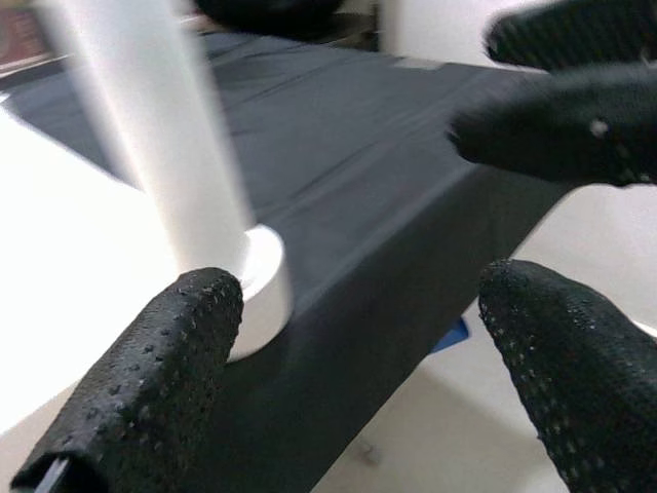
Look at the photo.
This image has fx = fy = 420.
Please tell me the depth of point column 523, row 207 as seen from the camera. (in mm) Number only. 373
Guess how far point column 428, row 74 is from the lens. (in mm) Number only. 491
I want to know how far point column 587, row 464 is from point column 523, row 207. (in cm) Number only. 34.2
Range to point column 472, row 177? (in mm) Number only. 320
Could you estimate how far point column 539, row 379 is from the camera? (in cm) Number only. 7.8
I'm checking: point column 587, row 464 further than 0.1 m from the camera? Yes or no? no
